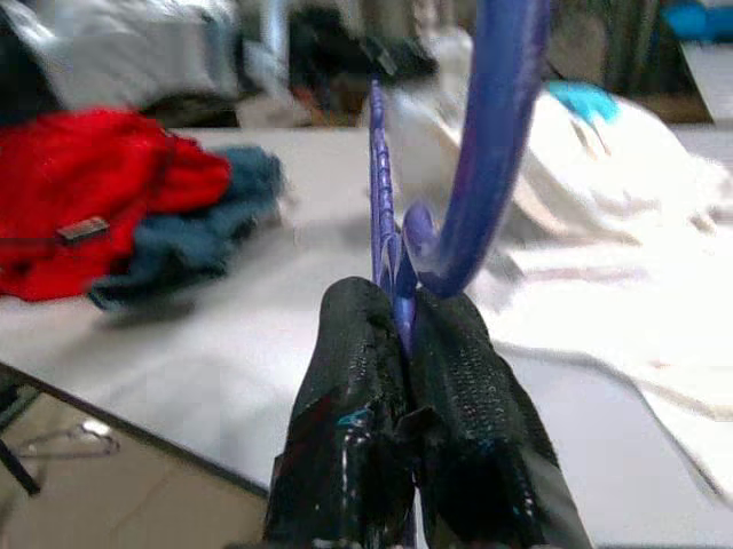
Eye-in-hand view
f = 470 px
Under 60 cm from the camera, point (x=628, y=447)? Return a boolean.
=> true
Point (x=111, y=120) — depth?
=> 52.0 cm
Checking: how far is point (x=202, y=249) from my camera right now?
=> 45.7 cm
